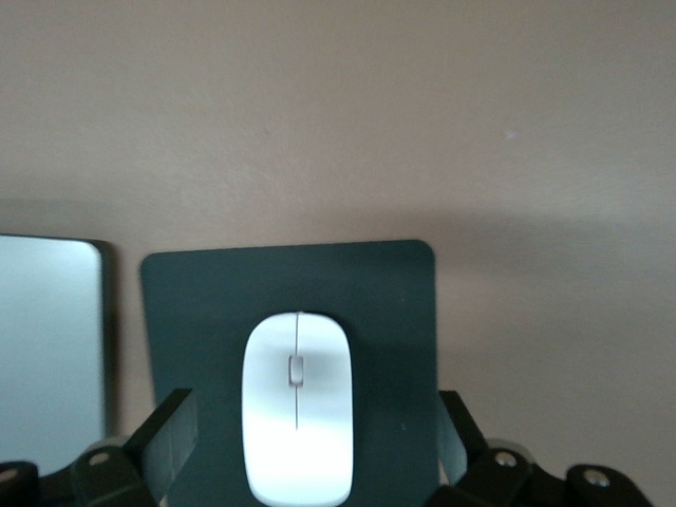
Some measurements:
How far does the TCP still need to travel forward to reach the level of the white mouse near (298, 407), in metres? About 0.052 metres
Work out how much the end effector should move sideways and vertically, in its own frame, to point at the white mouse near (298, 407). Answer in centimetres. Left by 1.3 centimetres; down by 2.2 centimetres
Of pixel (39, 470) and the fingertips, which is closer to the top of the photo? The fingertips
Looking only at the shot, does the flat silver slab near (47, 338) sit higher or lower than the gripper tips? Higher
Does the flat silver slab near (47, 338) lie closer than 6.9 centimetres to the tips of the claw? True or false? False
